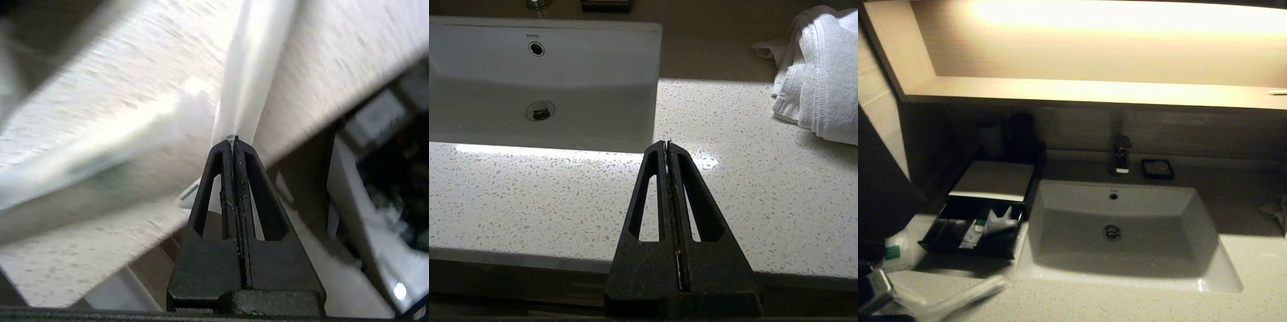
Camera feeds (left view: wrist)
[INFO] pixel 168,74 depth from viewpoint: 17.4 centimetres.
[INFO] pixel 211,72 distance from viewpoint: 17.1 centimetres.
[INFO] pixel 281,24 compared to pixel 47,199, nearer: Pixel 281,24.
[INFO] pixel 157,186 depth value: 18.0 centimetres.
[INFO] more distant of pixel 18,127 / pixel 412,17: Pixel 18,127.
